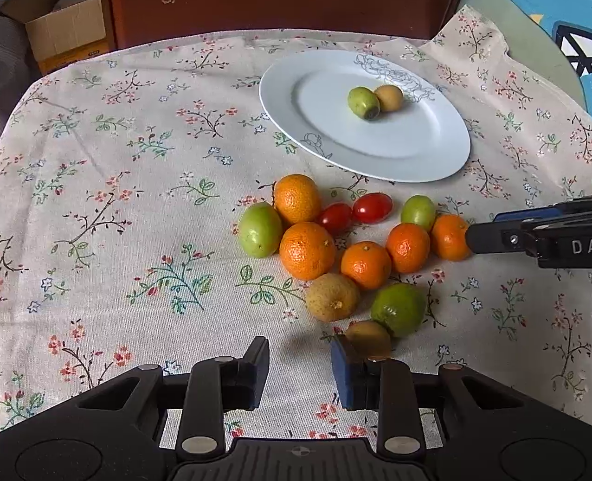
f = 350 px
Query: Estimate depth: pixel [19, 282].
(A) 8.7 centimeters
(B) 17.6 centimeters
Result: (B)
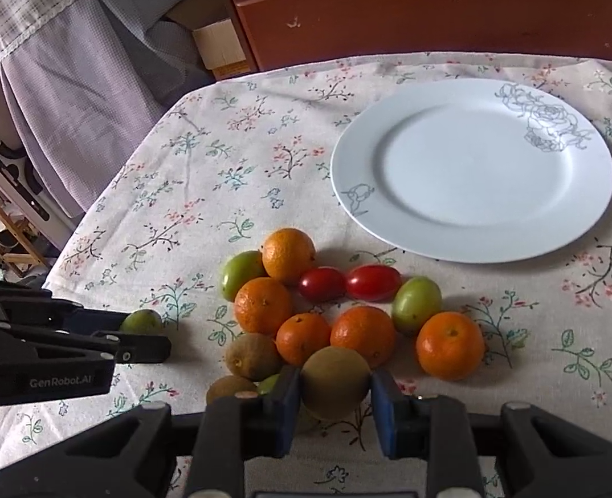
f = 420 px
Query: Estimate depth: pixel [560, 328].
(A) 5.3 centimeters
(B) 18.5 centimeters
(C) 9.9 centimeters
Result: (B)
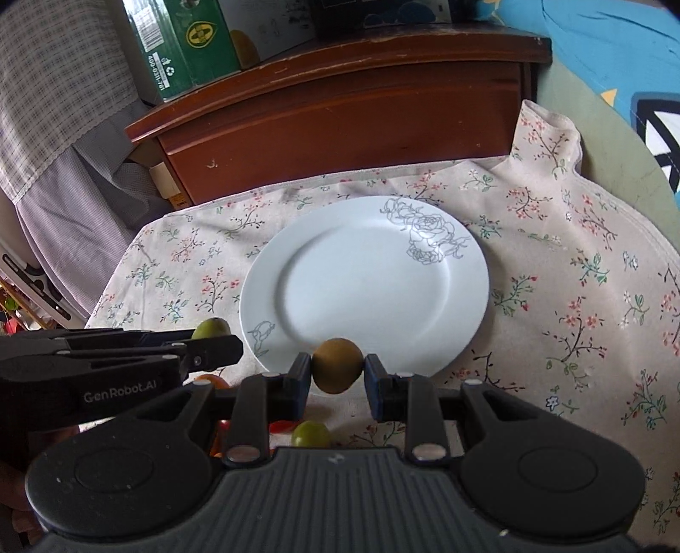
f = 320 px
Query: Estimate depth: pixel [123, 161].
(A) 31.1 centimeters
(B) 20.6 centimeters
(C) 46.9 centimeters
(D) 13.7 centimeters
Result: (C)
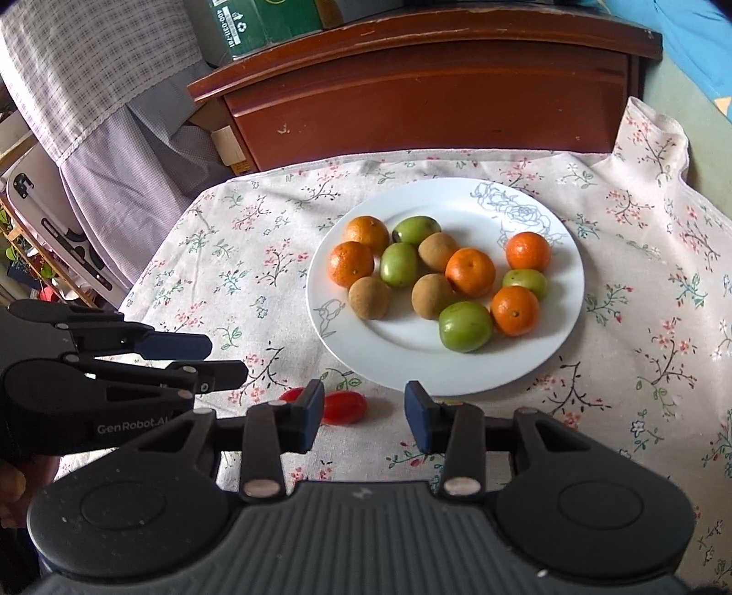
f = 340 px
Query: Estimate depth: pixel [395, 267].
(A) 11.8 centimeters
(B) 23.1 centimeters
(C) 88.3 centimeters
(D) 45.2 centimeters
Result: (B)
